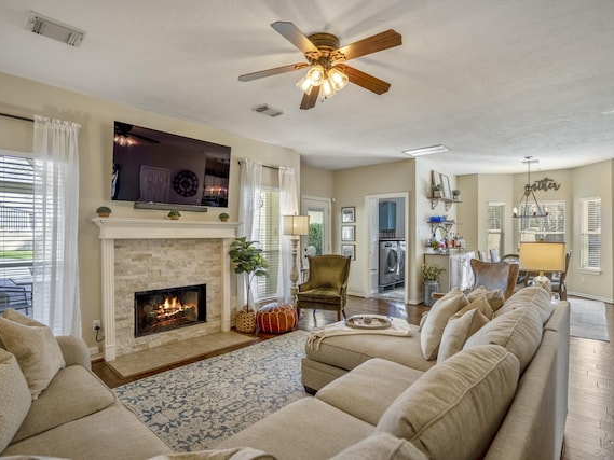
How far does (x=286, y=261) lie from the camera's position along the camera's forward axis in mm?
5282

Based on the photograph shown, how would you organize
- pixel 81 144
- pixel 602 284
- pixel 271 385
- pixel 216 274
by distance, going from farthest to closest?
pixel 602 284
pixel 216 274
pixel 81 144
pixel 271 385

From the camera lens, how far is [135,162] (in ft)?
11.8

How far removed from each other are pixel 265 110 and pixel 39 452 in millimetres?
3333

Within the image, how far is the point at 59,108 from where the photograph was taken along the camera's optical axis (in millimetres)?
3226

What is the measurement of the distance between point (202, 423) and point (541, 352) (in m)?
2.06

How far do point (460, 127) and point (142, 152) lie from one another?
150 inches

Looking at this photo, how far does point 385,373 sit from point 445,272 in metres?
4.57

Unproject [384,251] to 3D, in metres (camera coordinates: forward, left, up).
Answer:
(7.33, -1.69, -0.47)

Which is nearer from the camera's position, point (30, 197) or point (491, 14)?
point (491, 14)

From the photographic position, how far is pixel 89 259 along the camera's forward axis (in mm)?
3400

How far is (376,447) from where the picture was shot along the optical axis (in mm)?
686

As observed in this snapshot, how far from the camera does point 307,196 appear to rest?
6.68 meters

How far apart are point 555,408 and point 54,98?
433 centimetres

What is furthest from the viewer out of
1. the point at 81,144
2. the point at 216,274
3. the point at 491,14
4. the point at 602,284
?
the point at 602,284

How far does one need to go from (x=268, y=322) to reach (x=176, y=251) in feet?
4.68

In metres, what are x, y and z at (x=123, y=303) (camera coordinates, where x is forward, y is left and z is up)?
(3.62, 1.97, -0.79)

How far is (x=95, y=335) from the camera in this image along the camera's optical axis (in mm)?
3463

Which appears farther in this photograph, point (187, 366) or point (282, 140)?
point (282, 140)

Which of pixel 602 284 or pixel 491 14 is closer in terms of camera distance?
pixel 491 14

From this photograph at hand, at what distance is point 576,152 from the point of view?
562 centimetres

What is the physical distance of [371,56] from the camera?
8.41 ft

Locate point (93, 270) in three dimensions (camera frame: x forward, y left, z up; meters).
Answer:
(3.43, 2.17, -0.42)
